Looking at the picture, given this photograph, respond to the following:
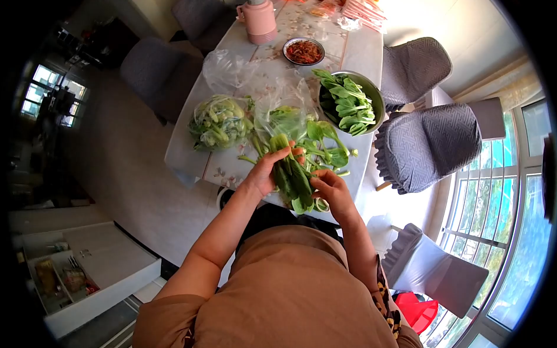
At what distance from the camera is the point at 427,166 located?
86.9 cm

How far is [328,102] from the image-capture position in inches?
21.94

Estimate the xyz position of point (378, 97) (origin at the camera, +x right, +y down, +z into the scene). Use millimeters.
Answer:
(375, -290, 563)

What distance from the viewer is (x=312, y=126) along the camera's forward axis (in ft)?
2.008

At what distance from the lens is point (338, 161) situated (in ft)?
2.007

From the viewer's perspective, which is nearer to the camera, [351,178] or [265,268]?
[265,268]

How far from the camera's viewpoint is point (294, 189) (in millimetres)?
435

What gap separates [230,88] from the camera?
64.8 cm

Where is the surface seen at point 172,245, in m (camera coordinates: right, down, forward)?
(-0.966, 0.644, 1.340)

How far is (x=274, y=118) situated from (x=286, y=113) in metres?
0.093

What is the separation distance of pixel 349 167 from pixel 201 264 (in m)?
0.557

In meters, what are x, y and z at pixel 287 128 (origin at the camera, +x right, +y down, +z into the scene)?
(0.029, -0.146, 0.562)

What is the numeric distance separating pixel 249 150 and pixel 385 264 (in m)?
1.264

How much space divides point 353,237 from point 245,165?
431 mm

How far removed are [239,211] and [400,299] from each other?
1281 millimetres

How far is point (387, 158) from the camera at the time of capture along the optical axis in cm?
94.9

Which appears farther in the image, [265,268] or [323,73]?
[323,73]

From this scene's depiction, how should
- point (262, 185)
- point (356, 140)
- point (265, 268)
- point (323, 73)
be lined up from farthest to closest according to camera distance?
point (356, 140) → point (323, 73) → point (262, 185) → point (265, 268)

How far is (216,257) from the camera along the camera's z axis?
0.340 m

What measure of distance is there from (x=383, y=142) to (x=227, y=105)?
3.168ft

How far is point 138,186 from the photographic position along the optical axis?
4.171 ft

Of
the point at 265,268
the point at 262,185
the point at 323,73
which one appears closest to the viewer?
the point at 265,268
